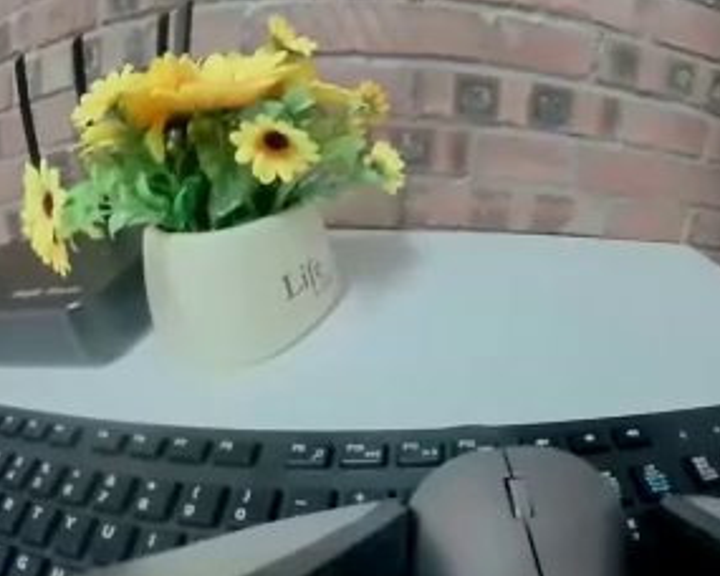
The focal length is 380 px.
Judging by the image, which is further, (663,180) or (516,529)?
(663,180)

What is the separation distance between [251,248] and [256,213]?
0.023m

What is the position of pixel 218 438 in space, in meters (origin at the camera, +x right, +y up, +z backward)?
(-0.058, -0.056, -0.152)

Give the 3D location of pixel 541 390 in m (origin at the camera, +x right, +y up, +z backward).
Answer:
(0.095, -0.057, -0.186)

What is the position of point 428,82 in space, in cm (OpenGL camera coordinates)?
(5.5, 20.8, -36.5)

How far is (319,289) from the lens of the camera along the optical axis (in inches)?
10.54

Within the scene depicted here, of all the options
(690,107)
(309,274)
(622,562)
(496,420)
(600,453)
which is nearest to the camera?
(622,562)

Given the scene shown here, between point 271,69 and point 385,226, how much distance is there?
0.821 ft

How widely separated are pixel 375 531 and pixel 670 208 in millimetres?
489

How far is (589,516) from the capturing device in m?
0.069

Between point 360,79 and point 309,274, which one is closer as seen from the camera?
point 309,274

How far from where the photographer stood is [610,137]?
1.123ft

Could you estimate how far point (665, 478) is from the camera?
0.300 ft

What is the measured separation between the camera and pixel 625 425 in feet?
0.390

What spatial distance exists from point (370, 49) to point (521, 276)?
10.65 inches

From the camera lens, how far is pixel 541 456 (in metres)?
0.087

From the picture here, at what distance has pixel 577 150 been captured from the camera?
0.358 metres

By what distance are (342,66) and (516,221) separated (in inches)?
9.73

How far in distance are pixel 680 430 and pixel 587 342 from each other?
114mm

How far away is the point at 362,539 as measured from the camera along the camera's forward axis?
71 millimetres

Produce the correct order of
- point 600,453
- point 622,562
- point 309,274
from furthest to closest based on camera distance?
point 309,274, point 600,453, point 622,562

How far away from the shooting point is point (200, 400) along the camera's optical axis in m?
0.217

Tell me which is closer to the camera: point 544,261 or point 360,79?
point 544,261
